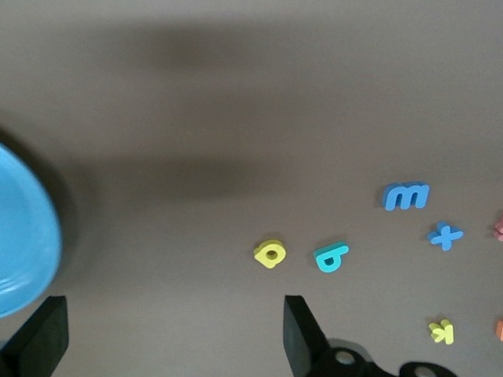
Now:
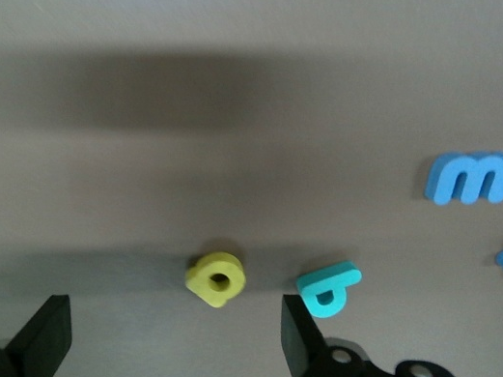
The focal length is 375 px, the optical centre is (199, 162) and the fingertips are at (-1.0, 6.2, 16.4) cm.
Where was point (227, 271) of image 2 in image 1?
[276, 249]
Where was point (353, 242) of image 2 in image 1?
[343, 231]
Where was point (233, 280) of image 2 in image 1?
[279, 253]
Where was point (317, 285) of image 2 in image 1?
[324, 255]
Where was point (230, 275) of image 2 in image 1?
[277, 251]
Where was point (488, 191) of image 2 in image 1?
[414, 203]
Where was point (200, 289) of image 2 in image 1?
[261, 259]
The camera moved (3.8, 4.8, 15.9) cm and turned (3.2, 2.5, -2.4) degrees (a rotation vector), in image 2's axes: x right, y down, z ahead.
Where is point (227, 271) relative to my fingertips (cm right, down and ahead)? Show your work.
Match in image 1: (276, 249)
Lens distortion: small
With the camera's turn undone = (276, 249) rotated by (-3.2, -2.5, 2.4) degrees = (256, 273)
Parallax in x = 256 - 227 = 29 px
Pixels from centre = 256 - 199 = 57 px
Depth = (focal length · move right - pixels from centre · move ahead) / parallax = (375 · 3.8 - 57 · 15.9) / 29 = (1425 - 906.3) / 29 = 518.7 / 29 = 17.9 cm
Right of the camera = (x - centre x) · depth / focal length = (227 - 199) · 17.9 / 375 = 1.3 cm
Down from the camera = (y - centre y) · depth / focal length = (271 - 162) · 17.9 / 375 = 5.2 cm
Offset = (right, down, depth) - fingertips = (1.3, 5.2, 17.9) - (-1.0, 6.2, 16.4) = (2.3, -1.0, 1.5) cm
Between the fingers? maybe
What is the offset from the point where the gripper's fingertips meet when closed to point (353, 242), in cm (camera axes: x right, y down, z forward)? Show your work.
Match in image 1: (343, 231)
Lens distortion: small
With the camera's turn undone = (343, 231) rotated by (-3.2, -2.5, 2.4) degrees = (323, 257)
Parallax in x = 323 - 353 = -30 px
Pixels from centre = 323 - 199 = 124 px
Depth = (focal length · move right - pixels from centre · move ahead) / parallax = (375 · 3.8 - 124 · 15.9) / (-30) = (1425 - 1971.6) / (-30) = -546.6 / (-30) = 18.2 cm
Right of the camera = (x - centre x) · depth / focal length = (353 - 199) · 18.2 / 375 = 7.5 cm
Down from the camera = (y - centre y) · depth / focal length = (242 - 162) · 18.2 / 375 = 3.9 cm
Offset = (right, down, depth) - fingertips = (7.5, 3.9, 18.2) - (-1.0, 6.2, 16.4) = (8.5, -2.3, 1.8) cm
Between the fingers? no
